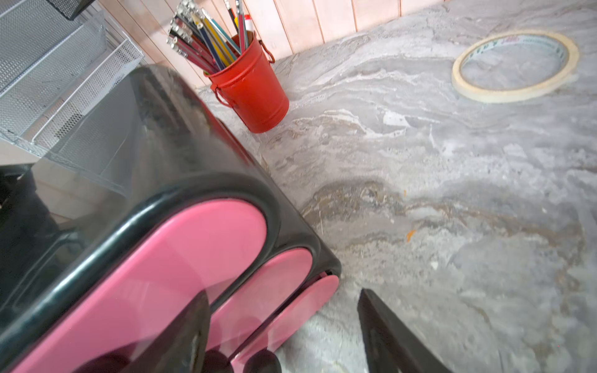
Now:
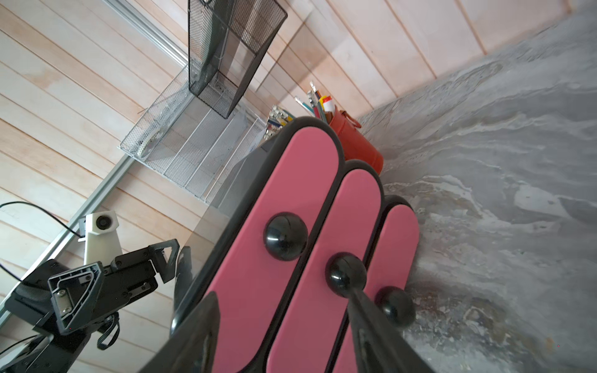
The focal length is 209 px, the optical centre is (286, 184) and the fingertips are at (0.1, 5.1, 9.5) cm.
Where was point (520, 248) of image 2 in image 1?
[388, 147]
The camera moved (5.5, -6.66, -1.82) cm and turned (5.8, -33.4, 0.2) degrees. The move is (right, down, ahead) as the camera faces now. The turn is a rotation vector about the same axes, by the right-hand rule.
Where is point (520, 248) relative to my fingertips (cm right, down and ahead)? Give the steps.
Match in image 1: (388, 147)
Lens distortion: small
Corrected for the turn = (388, 147) rotated by (-5.8, 33.4, -0.2) degrees = (633, 149)
Parallax in x = 633 - 520 = 113 px
Pixels from centre = 633 - 286 = 347 px
Depth = (focal length * move right - pixels from centre * move ahead) / parallax = (209 * 5.5 - 347 * (-1.82)) / 113 = (1149.5 - (-631.54)) / 113 = 1781.04 / 113 = 15.8 cm
Right of the camera ≈ 17.8 cm
Down from the camera ≈ 4.6 cm
Offset = (right, down, depth) - fingertips = (17.8, 4.6, 15.8) - (0.1, 5.1, 9.5) = (17.7, -0.5, 6.3) cm
If I closed now, would that point be between the fingertips? no
